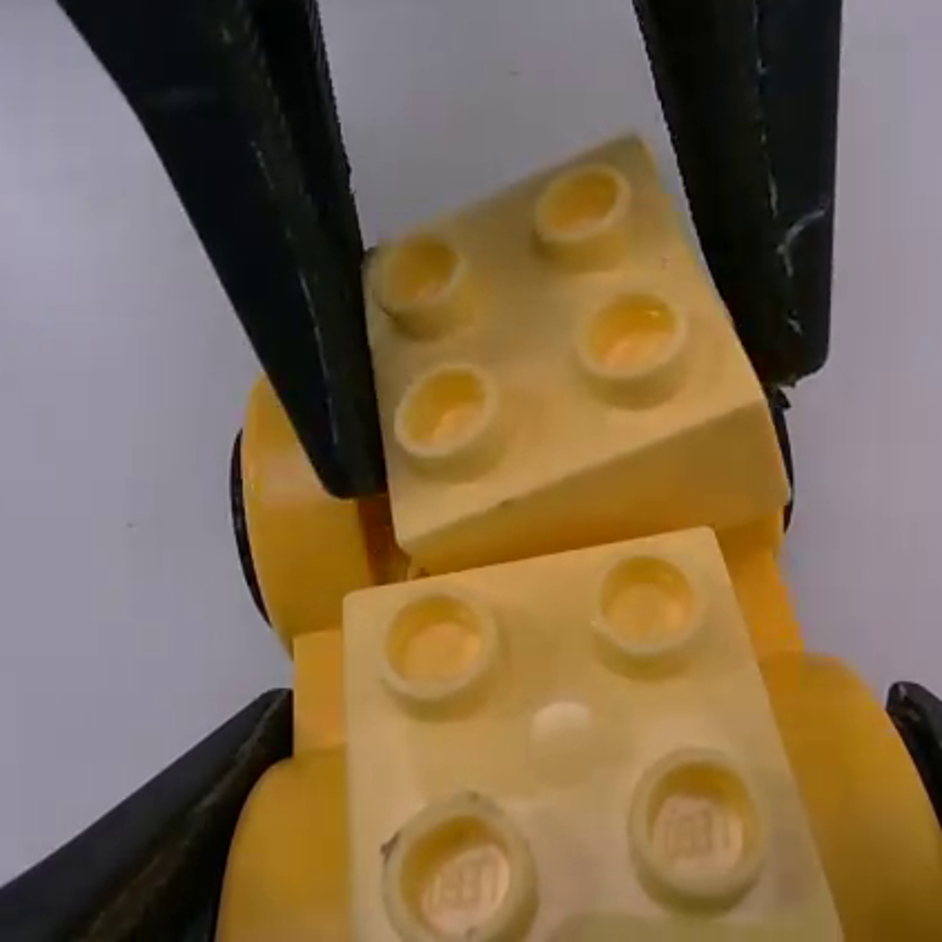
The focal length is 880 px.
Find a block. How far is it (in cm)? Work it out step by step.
Position in the image: (568, 764)
Edges: (346, 748), (777, 734)
Span in pixels = √((777 - 346)² + (748 - 734)²) = 431 px
Physical span ≈ 3.2 cm
Depth = focal length × physical span / span in pixels = 880 × 3.2 / 431 = 6.5 cm
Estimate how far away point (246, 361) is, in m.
0.139
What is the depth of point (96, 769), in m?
0.102
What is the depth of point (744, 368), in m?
0.075
